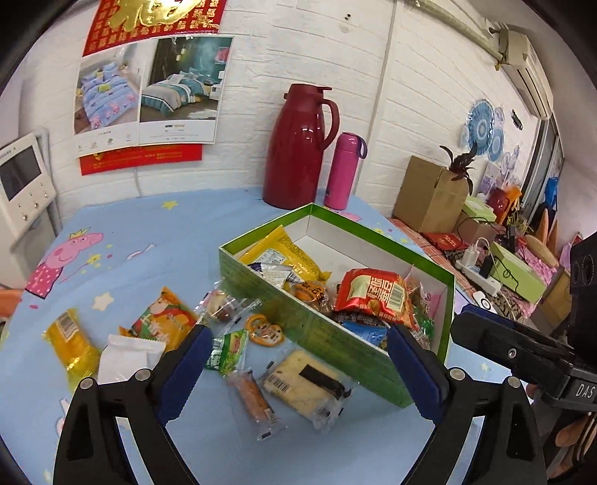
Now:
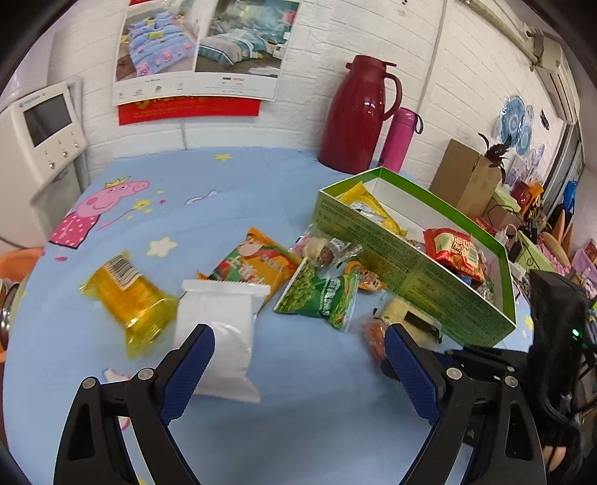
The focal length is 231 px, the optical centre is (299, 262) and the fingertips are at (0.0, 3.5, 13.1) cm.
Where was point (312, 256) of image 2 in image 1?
[210, 313]
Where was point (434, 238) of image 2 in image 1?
[351, 281]
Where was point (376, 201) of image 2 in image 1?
[291, 246]
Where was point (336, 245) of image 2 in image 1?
[228, 303]
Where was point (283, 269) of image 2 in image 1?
[183, 326]
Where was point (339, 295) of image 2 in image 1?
[225, 353]
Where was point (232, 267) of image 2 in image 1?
[144, 324]
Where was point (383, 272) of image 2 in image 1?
[286, 324]
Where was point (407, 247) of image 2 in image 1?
[295, 303]
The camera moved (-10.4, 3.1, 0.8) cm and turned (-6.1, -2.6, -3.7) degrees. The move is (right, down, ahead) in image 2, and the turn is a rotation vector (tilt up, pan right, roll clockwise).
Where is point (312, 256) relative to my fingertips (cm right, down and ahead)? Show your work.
Same point in image 1: (210, 313)
Lens distortion: too large to triangulate
Depth ≈ 24.1 cm
Right of the camera = (x - centre x) · depth / focal length = (312 - 299) · 24.1 / 231 = 1.4 cm
Down from the camera = (y - centre y) · depth / focal length = (256 - 262) · 24.1 / 231 = -0.6 cm
From the fingertips = (right, down, depth) - fingertips = (1.4, -0.6, 24.1) - (0.0, 3.5, 13.1) = (1.4, -4.1, 11.0) cm
Between the fingers? no
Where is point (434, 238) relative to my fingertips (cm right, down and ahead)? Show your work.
Same point in image 1: (351, 281)
Lens distortion: too large to triangulate
Depth ≈ 26.6 cm
Right of the camera ≈ 17.9 cm
Down from the camera ≈ -3.2 cm
From the fingertips = (right, down, depth) - fingertips = (17.9, -3.2, 26.6) - (0.0, 3.5, 13.1) = (17.9, -6.7, 13.5) cm
Between the fingers? no
